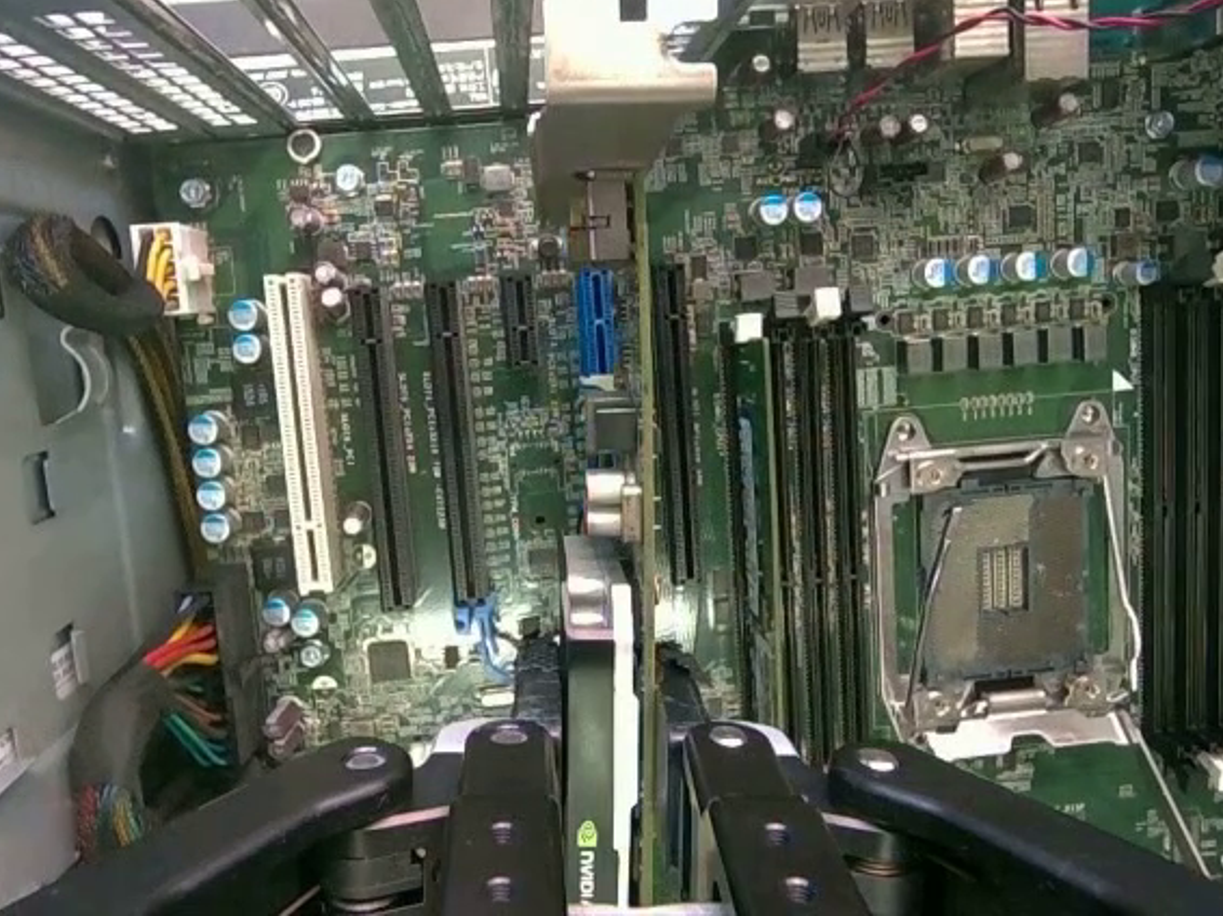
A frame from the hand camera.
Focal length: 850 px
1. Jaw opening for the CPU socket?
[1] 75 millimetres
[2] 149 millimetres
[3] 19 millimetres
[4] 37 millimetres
[1]
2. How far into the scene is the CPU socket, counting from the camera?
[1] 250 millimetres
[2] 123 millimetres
[1]
